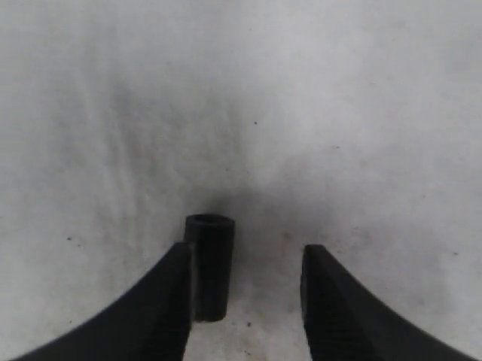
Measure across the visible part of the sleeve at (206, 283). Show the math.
Physical size ≈ 3.6 cm
Edges: (204, 321), (210, 213)
Apparent size = sqrt((210 - 204)^2 + (321 - 213)^2) = 108 px
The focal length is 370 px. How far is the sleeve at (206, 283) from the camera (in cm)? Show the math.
Distance = focal length * physical size / apparent size = 370 * 3.6 / 108 = 12.3 cm
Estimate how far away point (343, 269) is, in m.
0.097
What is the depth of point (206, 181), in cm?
13.9
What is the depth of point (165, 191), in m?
0.139
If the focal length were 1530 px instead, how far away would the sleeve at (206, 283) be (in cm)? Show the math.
Distance = focal length * physical size / apparent size = 1530 * 3.6 / 108 = 51.0 cm
